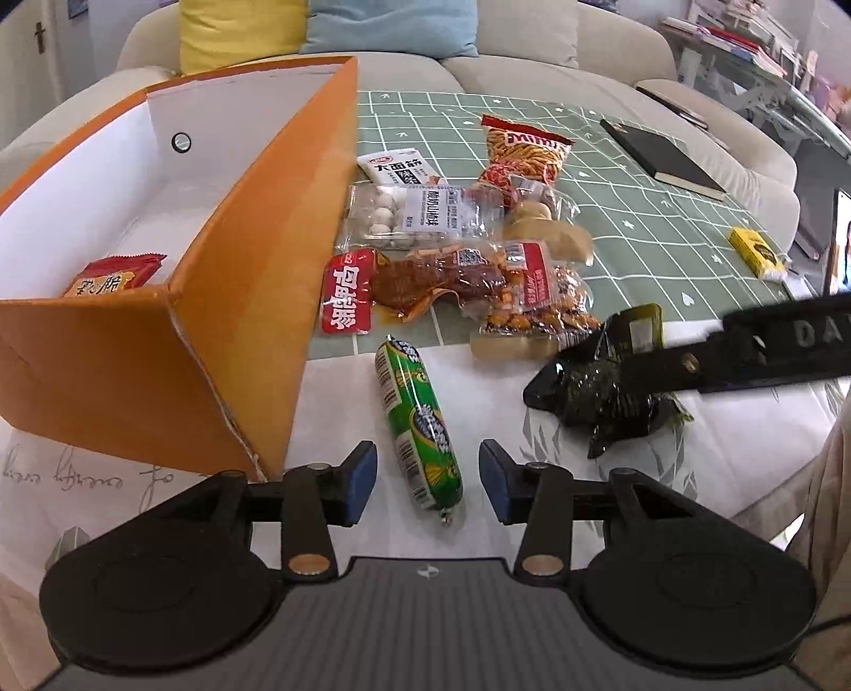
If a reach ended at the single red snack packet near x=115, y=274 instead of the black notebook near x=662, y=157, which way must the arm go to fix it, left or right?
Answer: right
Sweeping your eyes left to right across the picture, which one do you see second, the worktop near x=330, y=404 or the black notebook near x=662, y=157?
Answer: the black notebook
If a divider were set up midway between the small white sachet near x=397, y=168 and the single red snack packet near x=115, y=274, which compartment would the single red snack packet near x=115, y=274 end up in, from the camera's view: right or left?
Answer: left
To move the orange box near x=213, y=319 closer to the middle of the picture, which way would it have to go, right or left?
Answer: right
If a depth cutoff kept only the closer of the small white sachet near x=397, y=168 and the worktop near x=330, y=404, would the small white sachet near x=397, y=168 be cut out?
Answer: yes
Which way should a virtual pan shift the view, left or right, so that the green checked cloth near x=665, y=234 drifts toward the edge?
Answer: left
